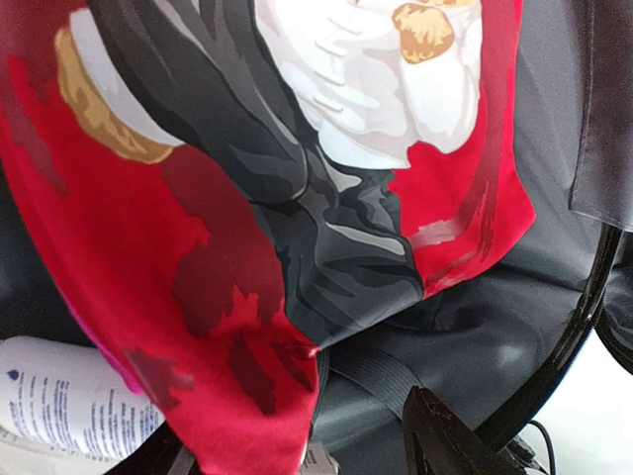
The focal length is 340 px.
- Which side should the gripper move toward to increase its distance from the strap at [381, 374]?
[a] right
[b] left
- b
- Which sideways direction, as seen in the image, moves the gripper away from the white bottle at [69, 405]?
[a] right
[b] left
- a
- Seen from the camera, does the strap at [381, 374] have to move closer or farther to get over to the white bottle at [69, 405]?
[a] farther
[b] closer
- b
